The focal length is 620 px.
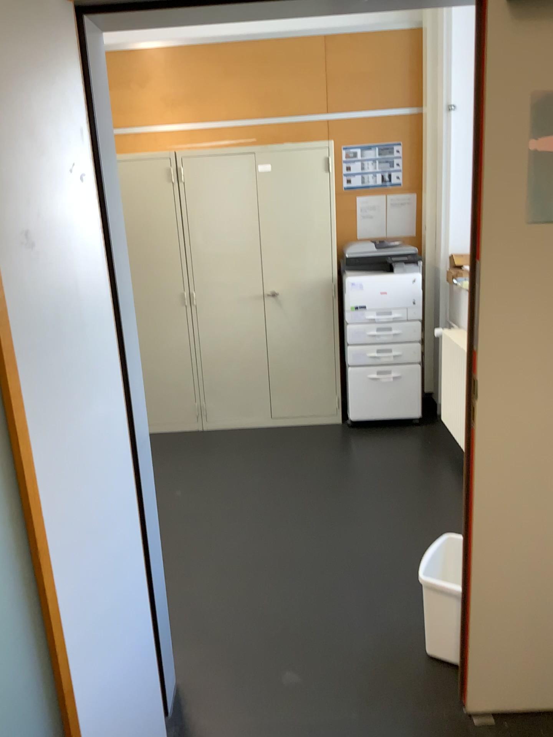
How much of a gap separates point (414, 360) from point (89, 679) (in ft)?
10.0

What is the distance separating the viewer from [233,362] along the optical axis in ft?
14.0

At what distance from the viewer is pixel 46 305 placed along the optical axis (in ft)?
4.23

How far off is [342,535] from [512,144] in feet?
6.51

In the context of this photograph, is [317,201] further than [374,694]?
Yes

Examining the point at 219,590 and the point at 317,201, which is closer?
the point at 219,590

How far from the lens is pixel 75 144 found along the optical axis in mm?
1361

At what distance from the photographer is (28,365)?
125 centimetres

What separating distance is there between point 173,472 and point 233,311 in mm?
1157

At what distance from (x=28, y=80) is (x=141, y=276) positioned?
298 cm

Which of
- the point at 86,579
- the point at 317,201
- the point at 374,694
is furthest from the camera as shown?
the point at 317,201

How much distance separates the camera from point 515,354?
1.54 m

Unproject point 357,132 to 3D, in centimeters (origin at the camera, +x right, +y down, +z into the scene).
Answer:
(57, -160, 432)

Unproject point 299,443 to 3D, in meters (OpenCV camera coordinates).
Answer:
(0.16, 0.55, 4.07)

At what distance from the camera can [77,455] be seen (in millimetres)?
1401

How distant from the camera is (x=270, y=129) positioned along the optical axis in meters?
4.35

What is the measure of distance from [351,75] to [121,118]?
64.7 inches

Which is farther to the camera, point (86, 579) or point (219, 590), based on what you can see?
point (219, 590)

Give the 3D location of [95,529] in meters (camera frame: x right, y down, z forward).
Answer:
(-0.43, 0.40, 1.47)

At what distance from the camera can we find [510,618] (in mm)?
1749

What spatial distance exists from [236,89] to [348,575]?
131 inches

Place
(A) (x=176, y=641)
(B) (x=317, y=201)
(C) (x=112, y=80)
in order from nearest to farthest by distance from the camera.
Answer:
(A) (x=176, y=641) < (B) (x=317, y=201) < (C) (x=112, y=80)

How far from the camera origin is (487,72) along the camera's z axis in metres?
1.42
